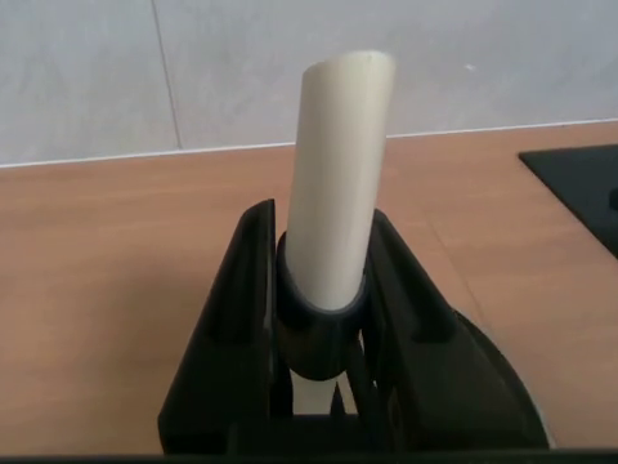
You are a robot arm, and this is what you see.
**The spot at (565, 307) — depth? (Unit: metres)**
0.468 m

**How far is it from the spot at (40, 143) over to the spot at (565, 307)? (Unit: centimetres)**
70.8 cm

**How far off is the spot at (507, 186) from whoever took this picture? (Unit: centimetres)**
61.9 cm

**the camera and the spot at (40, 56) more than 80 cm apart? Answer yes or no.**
no

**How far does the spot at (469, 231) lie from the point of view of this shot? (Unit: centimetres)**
54.0 cm

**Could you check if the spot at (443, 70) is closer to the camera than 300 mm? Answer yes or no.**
no

